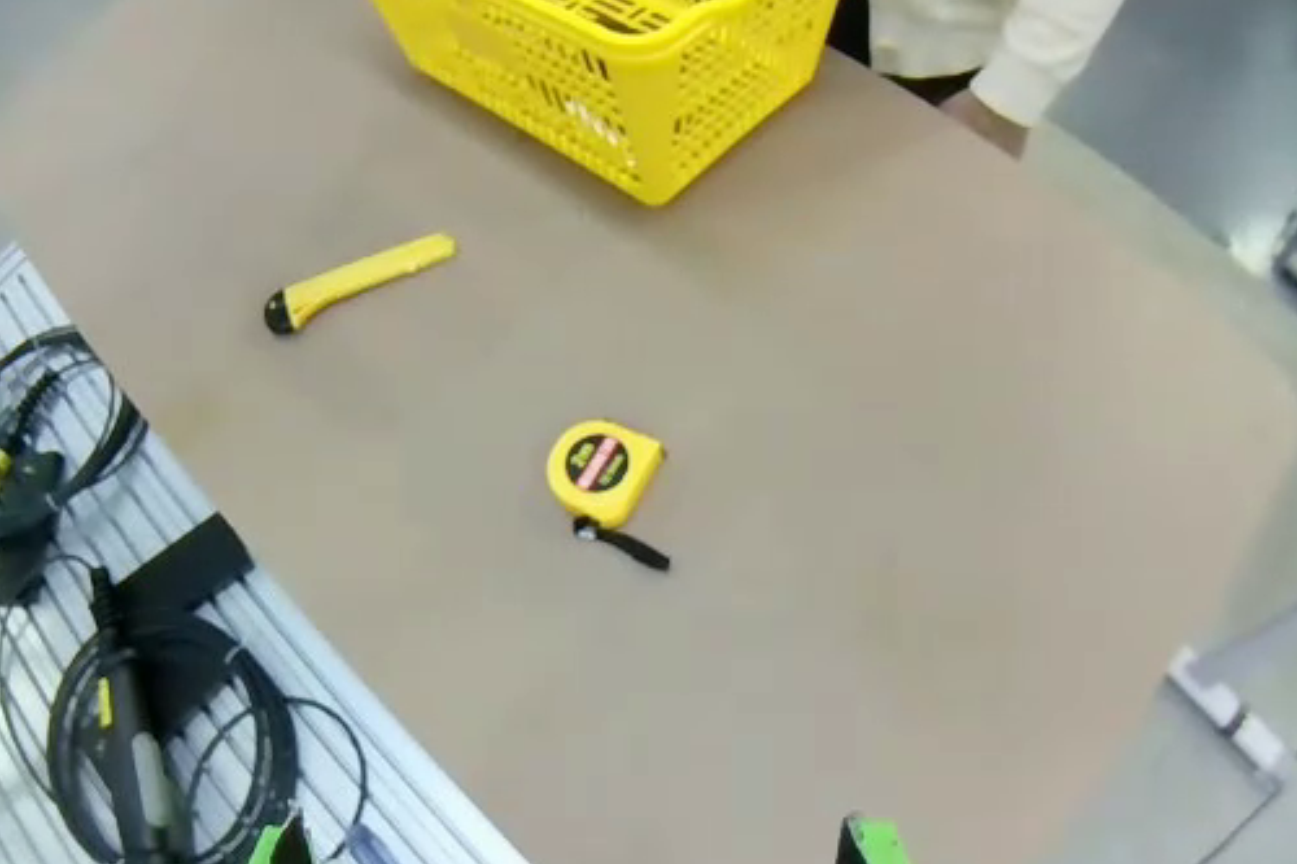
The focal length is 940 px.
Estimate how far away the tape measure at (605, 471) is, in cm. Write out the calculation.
Physical span ≈ 7.4 cm
Edges: (603, 420), (609, 542)
Span in the image = √((609 - 603)² + (542 - 420)²) = 122 px
Distance = focal length · physical span / span in the image = 940 · 7.4 / 122 = 57.0 cm
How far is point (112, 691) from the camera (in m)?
0.678
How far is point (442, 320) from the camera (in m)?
0.630
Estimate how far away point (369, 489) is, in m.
0.595
